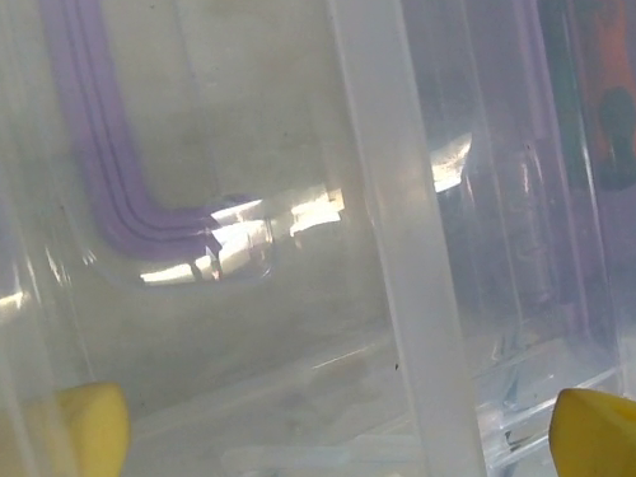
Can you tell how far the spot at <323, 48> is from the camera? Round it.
about 21 cm

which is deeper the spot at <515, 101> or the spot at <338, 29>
the spot at <515, 101>

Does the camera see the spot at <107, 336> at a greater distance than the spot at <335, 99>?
no

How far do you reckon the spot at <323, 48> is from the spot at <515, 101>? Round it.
about 10 cm

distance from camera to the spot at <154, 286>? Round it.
about 18 cm

